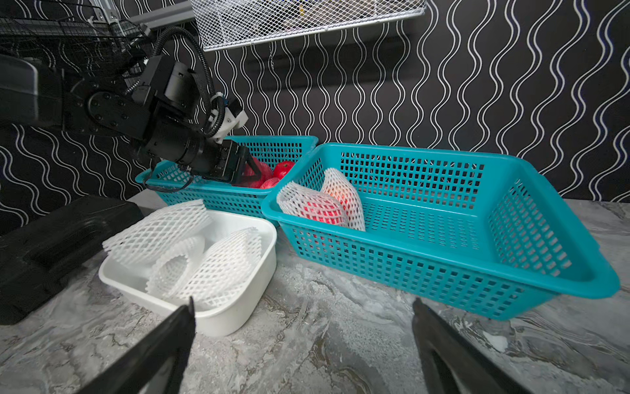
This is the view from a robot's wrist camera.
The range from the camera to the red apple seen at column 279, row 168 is 51 centimetres.
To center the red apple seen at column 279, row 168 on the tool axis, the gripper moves 7 centimetres to the left and 9 centimetres down.
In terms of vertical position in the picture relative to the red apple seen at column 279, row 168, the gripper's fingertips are further down.
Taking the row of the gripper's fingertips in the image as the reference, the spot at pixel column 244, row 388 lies below it.
